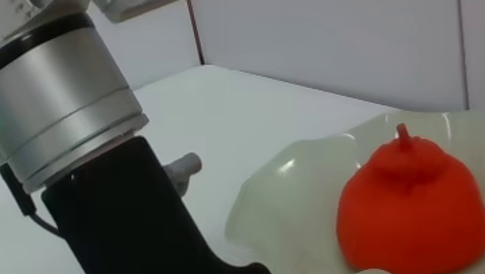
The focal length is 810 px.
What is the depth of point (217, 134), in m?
0.78
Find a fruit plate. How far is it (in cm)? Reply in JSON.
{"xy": [284, 208], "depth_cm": 52.3}
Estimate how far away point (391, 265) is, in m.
0.47
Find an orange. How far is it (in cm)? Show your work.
Location: (412, 212)
Opposite edges: (357, 170), (464, 267)
Apparent span = √((464 - 357)² + (267 - 170)²) = 144 px
Real span ≈ 8.1 cm
Distance from the camera = focal length × real span / apparent span = 810 × 8.1 / 144 = 45.6 cm
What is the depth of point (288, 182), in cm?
53.2
